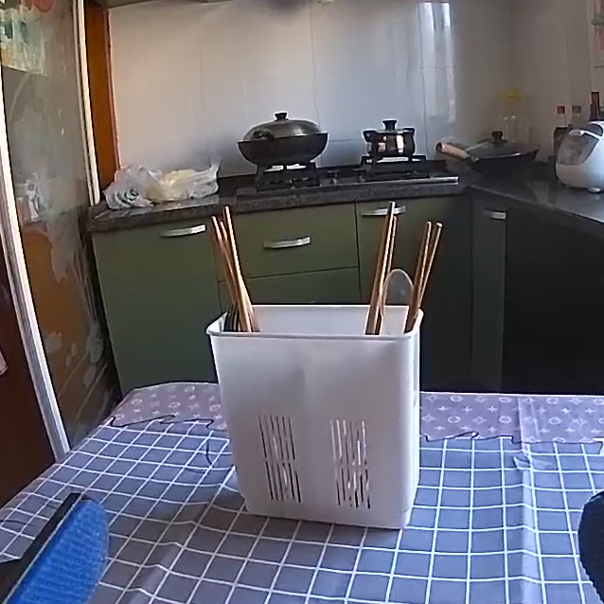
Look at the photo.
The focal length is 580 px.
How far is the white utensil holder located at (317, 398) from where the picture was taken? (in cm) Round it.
39
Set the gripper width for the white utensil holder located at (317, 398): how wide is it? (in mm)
140
